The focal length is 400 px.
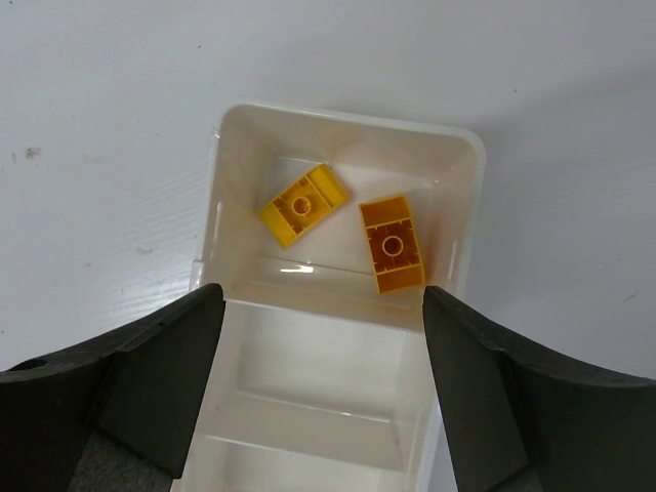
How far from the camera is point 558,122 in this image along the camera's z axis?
11.30 inches

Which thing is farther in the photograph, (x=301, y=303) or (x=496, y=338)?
(x=301, y=303)

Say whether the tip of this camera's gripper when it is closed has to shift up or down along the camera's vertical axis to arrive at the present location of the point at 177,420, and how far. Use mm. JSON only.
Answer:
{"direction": "down", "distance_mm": 29}

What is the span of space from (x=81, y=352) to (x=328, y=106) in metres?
0.251

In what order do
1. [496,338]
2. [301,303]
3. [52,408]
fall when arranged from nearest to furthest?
[52,408] < [496,338] < [301,303]

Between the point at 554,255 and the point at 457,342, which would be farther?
the point at 554,255

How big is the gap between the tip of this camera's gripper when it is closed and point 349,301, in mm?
137

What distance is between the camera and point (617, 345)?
0.291 m

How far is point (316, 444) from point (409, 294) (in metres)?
0.119

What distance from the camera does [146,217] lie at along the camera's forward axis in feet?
1.014

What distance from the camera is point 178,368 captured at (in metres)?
0.109

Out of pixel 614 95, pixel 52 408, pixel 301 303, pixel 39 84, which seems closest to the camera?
pixel 52 408

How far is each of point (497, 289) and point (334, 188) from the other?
0.141 metres

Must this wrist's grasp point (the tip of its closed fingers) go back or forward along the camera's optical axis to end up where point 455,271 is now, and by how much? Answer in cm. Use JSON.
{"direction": "forward", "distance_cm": 6.3}

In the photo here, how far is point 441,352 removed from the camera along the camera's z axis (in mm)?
124

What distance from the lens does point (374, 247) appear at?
0.260 metres

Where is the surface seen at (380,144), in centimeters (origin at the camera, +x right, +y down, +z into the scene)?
(2.5, -5.8, 23.5)

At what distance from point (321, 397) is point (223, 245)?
144mm

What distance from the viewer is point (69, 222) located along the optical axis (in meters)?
0.313

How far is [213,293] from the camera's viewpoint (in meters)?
0.139

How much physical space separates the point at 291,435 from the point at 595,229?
0.841 feet

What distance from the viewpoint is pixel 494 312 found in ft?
0.970

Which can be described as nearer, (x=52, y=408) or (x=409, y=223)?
(x=52, y=408)

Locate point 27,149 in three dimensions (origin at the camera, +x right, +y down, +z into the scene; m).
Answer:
(-0.244, -0.074, 0.313)

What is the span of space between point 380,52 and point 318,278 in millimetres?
172

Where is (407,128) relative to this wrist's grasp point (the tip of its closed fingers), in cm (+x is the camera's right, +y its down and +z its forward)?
(4.2, -7.8, 5.6)

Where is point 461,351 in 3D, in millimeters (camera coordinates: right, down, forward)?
(32, 28, 104)
